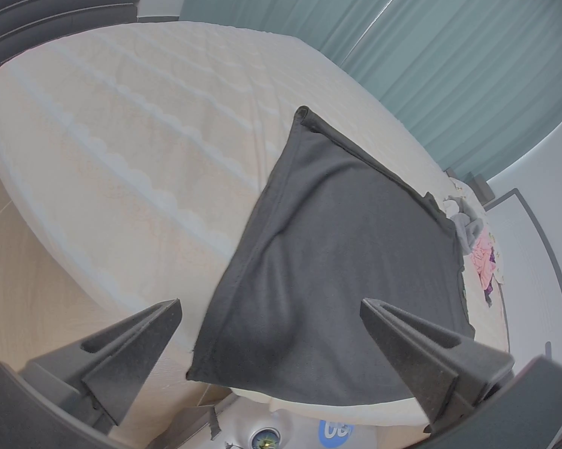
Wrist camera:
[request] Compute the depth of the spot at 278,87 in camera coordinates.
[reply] Close to 0.345 meters.
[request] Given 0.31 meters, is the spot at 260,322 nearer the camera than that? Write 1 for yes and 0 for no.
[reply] 1
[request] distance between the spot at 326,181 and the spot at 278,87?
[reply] ~0.245 meters
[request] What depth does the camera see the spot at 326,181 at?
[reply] Maybe 0.259 meters.
